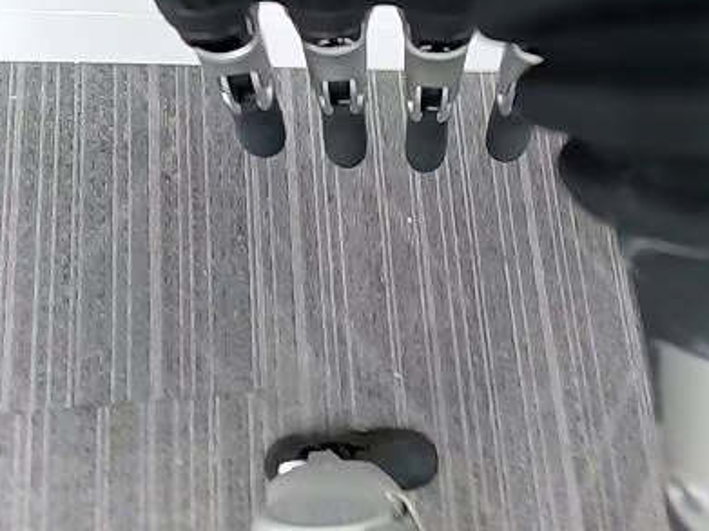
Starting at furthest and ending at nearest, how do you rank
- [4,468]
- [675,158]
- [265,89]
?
[4,468]
[265,89]
[675,158]

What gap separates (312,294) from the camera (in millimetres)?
651

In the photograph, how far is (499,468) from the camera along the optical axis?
61.2 centimetres

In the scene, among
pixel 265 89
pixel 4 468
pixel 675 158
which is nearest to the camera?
pixel 675 158

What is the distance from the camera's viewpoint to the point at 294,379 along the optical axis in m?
0.630

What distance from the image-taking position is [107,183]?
2.210ft

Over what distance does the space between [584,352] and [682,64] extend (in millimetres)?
662

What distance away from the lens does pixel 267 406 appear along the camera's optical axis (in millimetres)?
623

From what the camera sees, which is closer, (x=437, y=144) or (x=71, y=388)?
(x=437, y=144)

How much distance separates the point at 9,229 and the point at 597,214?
71.3 centimetres

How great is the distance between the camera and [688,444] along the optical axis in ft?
0.206

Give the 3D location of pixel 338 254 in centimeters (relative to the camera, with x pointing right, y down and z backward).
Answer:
(-1.7, -1.2, -66.2)

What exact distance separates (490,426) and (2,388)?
0.505 meters

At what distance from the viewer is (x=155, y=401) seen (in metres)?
0.622

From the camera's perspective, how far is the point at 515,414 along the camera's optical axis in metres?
0.625

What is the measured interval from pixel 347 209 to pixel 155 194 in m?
0.212

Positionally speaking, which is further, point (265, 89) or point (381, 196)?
point (381, 196)

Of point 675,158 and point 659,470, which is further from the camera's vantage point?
point 659,470

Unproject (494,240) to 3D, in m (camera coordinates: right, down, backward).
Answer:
(0.170, -0.031, -0.671)

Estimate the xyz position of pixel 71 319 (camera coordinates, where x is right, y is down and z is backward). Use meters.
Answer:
(-0.290, 0.057, -0.639)

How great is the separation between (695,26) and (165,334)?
0.644 meters

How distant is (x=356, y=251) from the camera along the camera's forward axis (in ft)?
2.176

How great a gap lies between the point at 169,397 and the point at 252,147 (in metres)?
0.499
